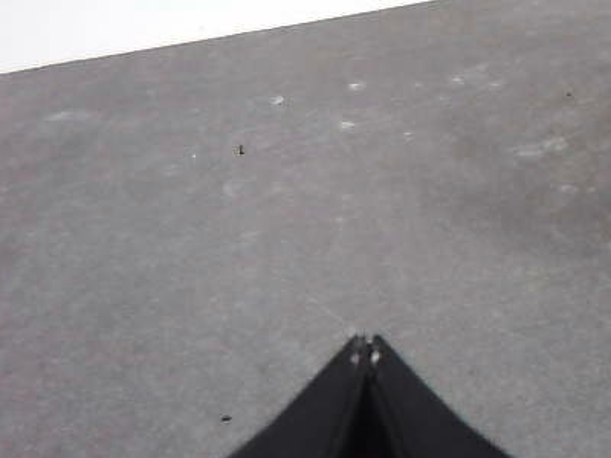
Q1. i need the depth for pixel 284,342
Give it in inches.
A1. 12.7 in

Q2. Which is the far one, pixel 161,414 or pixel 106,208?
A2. pixel 106,208

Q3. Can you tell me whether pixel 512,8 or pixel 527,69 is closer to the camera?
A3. pixel 527,69

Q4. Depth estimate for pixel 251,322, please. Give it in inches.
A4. 13.4 in

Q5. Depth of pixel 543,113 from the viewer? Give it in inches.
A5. 18.4 in

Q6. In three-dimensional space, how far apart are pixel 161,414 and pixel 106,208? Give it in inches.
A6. 7.8 in

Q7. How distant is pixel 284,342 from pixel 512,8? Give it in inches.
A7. 18.8 in

